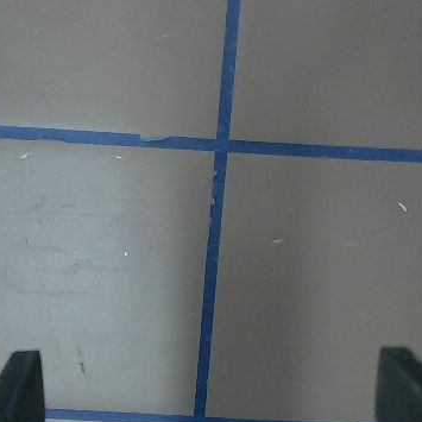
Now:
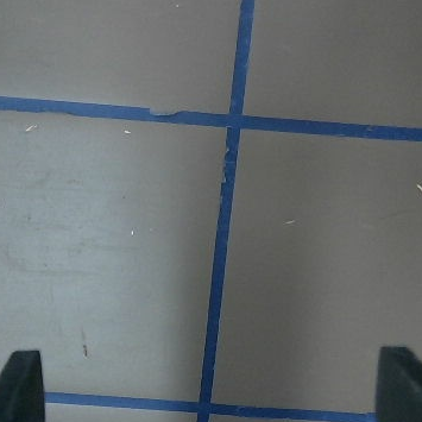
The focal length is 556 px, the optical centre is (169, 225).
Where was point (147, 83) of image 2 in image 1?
[137, 111]
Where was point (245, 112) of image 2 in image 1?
[231, 136]
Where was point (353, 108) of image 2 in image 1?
[335, 131]
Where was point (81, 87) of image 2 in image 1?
[74, 115]
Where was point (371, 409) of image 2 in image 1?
[364, 417]
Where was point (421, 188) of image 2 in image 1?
[403, 206]
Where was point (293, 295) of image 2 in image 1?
[282, 311]
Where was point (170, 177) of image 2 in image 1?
[161, 200]
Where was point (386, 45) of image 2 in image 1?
[366, 71]
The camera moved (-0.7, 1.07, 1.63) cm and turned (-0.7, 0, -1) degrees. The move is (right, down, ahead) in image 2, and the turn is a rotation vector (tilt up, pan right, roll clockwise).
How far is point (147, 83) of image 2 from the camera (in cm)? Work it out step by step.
In image 1: (137, 111)
Lens distortion: small
Corrected for the turn = (137, 111) rotated by (0.7, 0, 1) degrees = (139, 103)
Shift in y = 103 - 83 = 20 px
Pixels from centre = 103 - 225 = -122 px
Depth = (focal length * move down - pixels from centre * move ahead) / shift = (556 * 1.07 - (-122) * 1.63) / 20 = (594.92 - (-198.86)) / 20 = 793.78 / 20 = 39.7 cm
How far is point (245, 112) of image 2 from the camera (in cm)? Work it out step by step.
In image 1: (231, 136)
Lens distortion: small
Corrected for the turn = (231, 136) rotated by (0.7, 0, 1) degrees = (233, 130)
Shift in y = 130 - 112 = 18 px
Pixels from centre = 130 - 225 = -95 px
Depth = (focal length * move down - pixels from centre * move ahead) / shift = (556 * 1.07 - (-95) * 1.63) / 18 = (594.92 - (-154.85)) / 18 = 749.77 / 18 = 41.7 cm
